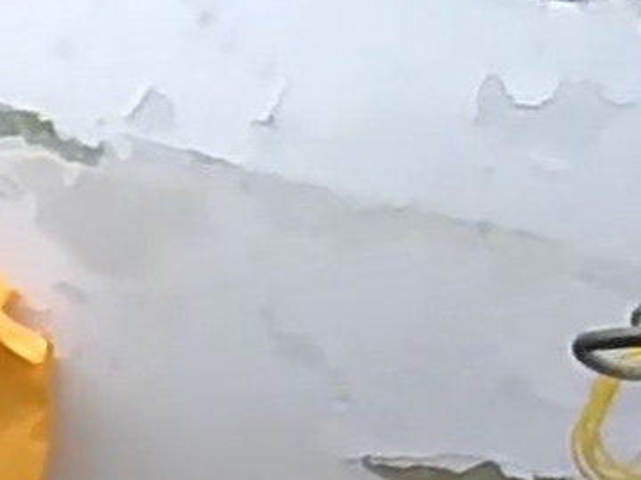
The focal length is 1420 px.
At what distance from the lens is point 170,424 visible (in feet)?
2.866

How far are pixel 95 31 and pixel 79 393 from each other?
0.227 meters

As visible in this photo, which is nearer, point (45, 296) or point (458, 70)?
point (458, 70)

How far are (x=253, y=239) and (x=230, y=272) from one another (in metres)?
0.027

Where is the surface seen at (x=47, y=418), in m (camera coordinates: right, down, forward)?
(-0.170, 0.112, 0.893)

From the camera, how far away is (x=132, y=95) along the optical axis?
2.704 ft

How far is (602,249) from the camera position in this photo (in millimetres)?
738

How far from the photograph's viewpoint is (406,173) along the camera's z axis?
2.553 ft

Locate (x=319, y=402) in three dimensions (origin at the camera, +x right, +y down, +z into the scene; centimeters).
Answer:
(0.0, 9.5, 83.3)

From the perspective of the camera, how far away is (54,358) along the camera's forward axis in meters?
0.896

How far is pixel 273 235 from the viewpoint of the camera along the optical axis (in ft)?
2.665

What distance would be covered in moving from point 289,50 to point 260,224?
0.102 m

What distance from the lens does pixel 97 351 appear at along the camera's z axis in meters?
0.878

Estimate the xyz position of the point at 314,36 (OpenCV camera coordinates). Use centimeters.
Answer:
(-0.3, -11.1, 77.6)

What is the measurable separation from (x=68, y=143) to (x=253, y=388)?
0.183 m

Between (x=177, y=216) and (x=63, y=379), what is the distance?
14.0cm

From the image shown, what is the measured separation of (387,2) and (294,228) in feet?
0.459

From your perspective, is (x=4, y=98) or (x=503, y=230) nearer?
(x=503, y=230)

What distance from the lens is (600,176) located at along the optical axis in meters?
0.733

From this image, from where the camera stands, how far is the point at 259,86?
79.6 cm

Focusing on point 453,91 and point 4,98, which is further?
point 4,98
